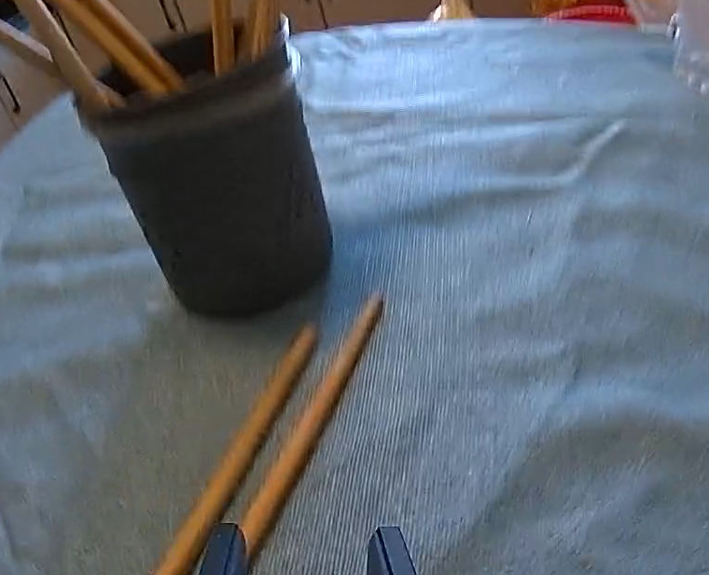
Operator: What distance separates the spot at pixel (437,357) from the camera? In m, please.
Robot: 0.198
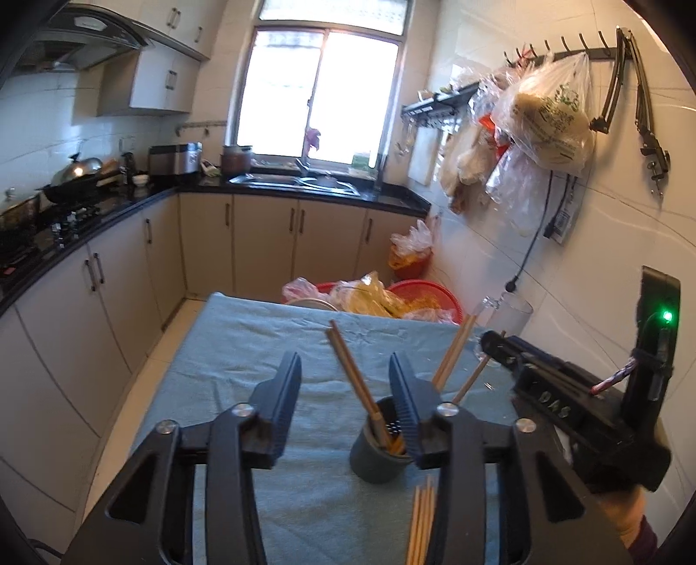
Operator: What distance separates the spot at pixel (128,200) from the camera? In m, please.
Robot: 0.915
